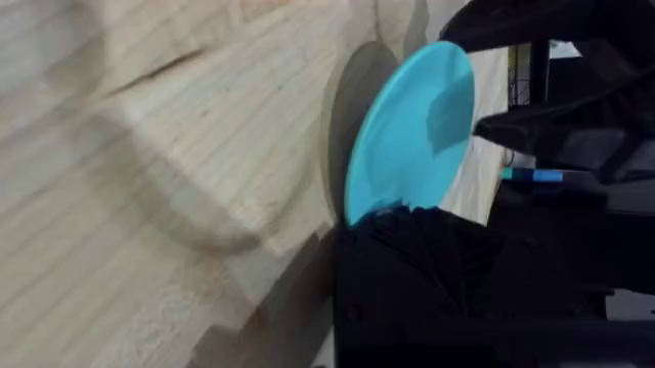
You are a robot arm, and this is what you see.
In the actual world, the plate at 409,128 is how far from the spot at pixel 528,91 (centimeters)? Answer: 111.1 cm
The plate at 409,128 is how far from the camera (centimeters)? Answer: 18.3 cm
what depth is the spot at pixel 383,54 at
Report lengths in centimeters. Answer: 20.3 cm
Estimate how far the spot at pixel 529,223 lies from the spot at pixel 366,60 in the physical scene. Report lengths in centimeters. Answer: 214.9 cm
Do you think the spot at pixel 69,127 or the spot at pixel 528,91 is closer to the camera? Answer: the spot at pixel 69,127
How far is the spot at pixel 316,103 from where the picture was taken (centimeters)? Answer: 15.0 cm
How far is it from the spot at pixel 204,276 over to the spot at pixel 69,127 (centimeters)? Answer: 5.2 cm
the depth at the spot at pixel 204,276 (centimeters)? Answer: 10.6 cm
